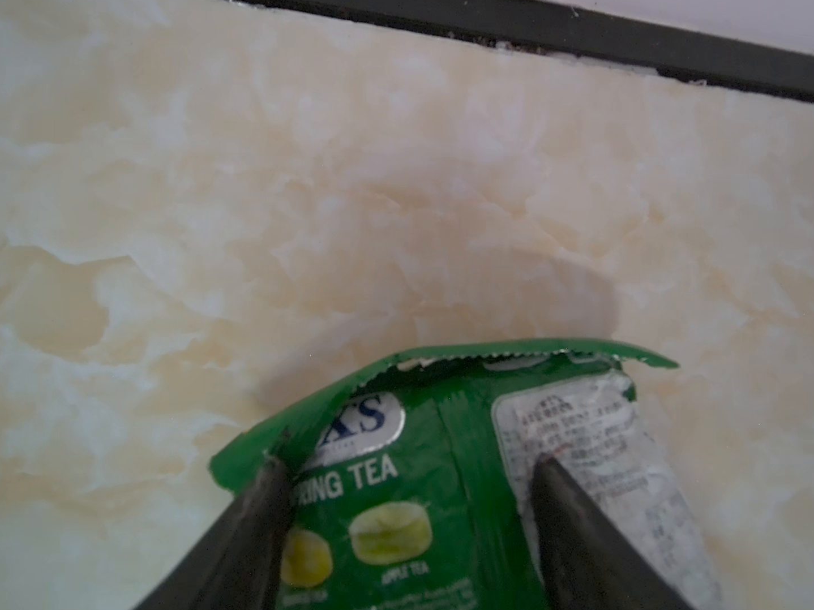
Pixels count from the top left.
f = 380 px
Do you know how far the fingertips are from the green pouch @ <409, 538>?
Approximately 2.1 centimetres.
